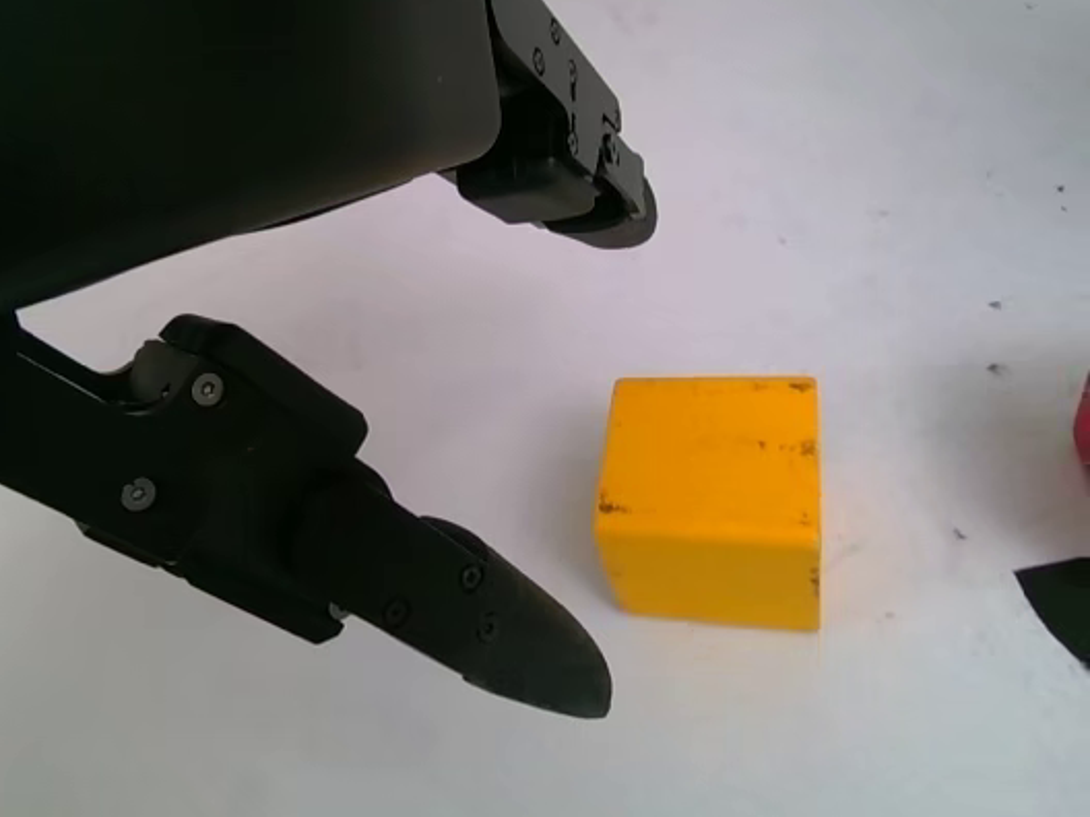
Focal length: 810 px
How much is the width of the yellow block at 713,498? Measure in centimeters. 5.0 centimeters
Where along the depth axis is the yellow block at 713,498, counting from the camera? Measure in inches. 7.4 inches
